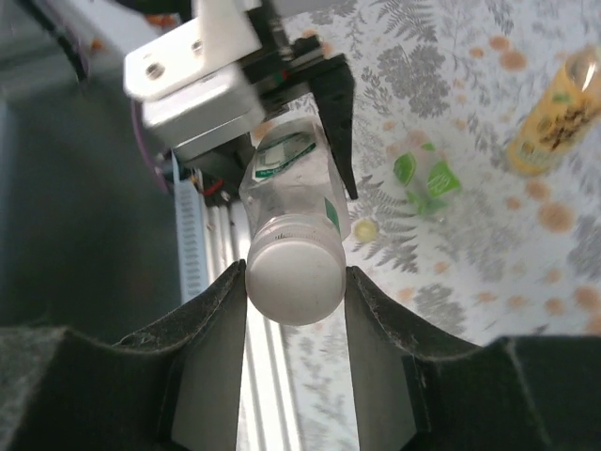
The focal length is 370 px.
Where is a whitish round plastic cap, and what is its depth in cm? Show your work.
Position in the image: (297, 262)
Edges: (295, 215), (295, 325)
Size in pixels = 325 - 215 = 110 px
Real size ≈ 4.3 cm
Depth = focal length × real size / size in pixels = 370 × 4.3 / 110 = 14.5 cm
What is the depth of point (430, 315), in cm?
46.1
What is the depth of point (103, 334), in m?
0.523
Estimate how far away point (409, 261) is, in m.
0.489
